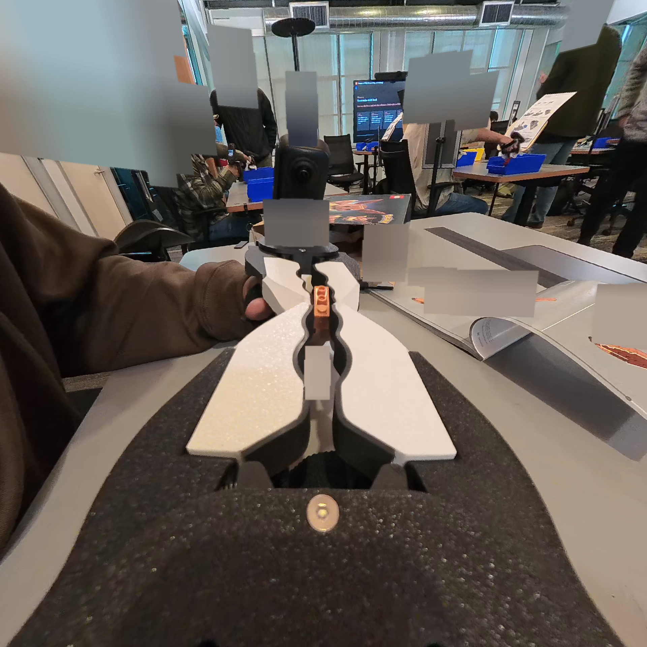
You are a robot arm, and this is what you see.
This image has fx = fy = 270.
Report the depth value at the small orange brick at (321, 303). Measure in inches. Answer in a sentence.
In camera coordinates, the small orange brick at (321, 303) has a depth of 5.6 in.
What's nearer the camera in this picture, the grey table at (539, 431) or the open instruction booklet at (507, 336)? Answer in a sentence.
Comparing the grey table at (539, 431) with the open instruction booklet at (507, 336), the nearer to the camera is the grey table.
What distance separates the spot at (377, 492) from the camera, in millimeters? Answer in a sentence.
The estimated depth of the spot at (377, 492) from the camera is 53 mm.
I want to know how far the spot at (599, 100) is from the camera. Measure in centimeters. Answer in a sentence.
Relative to the camera, the spot at (599, 100) sits at a depth of 207.9 cm.
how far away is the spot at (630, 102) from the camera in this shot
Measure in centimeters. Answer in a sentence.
The range from the camera to the spot at (630, 102) is 155.9 cm.
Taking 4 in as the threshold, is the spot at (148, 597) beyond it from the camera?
no
